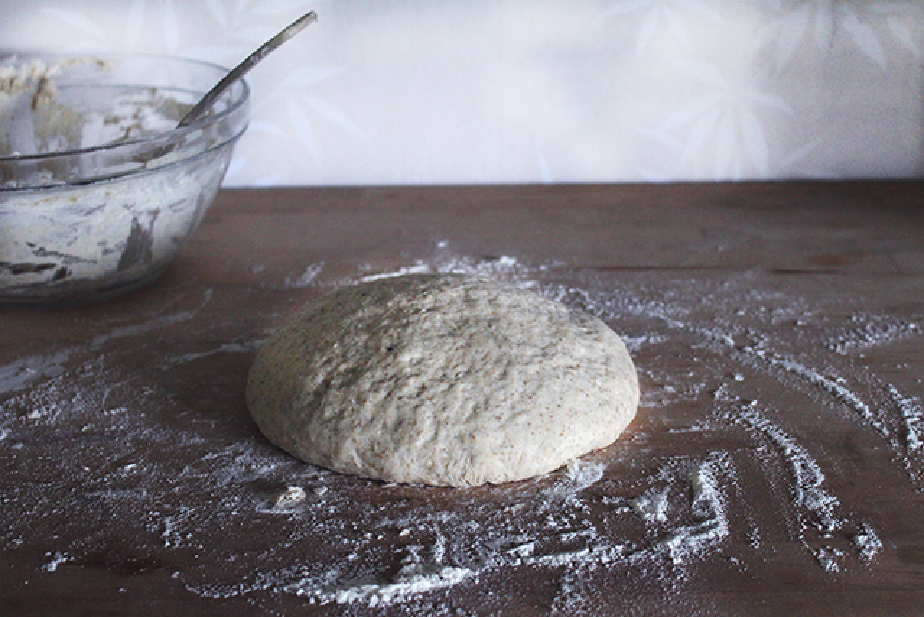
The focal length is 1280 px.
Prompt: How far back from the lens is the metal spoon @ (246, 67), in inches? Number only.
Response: 33

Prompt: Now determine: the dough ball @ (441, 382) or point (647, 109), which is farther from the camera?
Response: point (647, 109)

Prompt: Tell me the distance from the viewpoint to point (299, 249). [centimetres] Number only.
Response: 96

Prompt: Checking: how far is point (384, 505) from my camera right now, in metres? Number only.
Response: 0.67

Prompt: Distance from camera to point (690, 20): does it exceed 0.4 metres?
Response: Yes

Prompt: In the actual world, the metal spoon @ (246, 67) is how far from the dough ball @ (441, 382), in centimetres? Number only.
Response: 27

